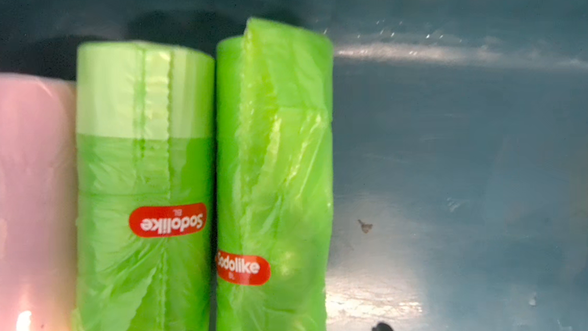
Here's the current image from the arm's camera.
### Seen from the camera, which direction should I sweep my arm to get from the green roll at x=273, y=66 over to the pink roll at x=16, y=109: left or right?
left

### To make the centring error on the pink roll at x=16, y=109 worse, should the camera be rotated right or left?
right

